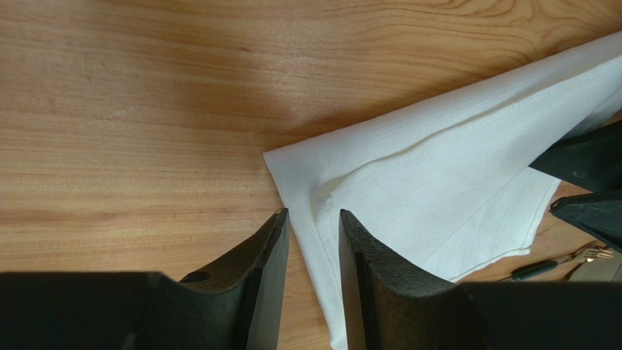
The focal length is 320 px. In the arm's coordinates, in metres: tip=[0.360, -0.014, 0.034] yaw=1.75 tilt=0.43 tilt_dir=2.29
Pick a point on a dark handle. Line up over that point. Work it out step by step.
Dark handle: at (532, 270)
Where the gripper would land: (297, 186)
Error right in the picture ≈ 0.327 m
Error up in the picture ≈ -0.247 m
Picture right, in the arm's axes = (cos(yaw), sin(yaw)) = (cos(1.75), sin(1.75)) = (-0.178, 0.984)
Picture up, in the arm's axes = (-sin(yaw), cos(yaw)) = (-0.984, -0.178)
Move = error right * picture right + error up * picture up = 0.327 * (-0.178, 0.984) + (-0.247) * (-0.984, -0.178) = (0.185, 0.366) m
Target = tip + move = (0.360, -0.014) + (0.185, 0.366) = (0.545, 0.352) m
Length of the move = sqrt(0.185^2 + 0.366^2) = 0.410 m
Lined up before the move (within 0.02 m)? 0.410 >= 0.02, so no
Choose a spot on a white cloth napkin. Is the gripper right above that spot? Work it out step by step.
White cloth napkin: at (422, 168)
Where the gripper would land: (297, 186)
Error right in the picture ≈ 0.082 m
Error up in the picture ≈ -0.010 m, after correcting for the viewing angle (in raw pixels, the point is above the landing spot)
Picture right, in the arm's axes = (cos(yaw), sin(yaw)) = (cos(1.75), sin(1.75)) = (-0.178, 0.984)
Picture up, in the arm's axes = (-sin(yaw), cos(yaw)) = (-0.984, -0.178)
Move = error right * picture right + error up * picture up = 0.082 * (-0.178, 0.984) + (-0.010) * (-0.984, -0.178) = (-0.005, 0.082) m
Target = tip + move = (0.360, -0.014) + (-0.005, 0.082) = (0.355, 0.068) m
Length of the move = sqrt((-0.005)^2 + 0.082^2) = 0.082 m
Lined up (within 0.02 m)? 0.082 >= 0.02, so no
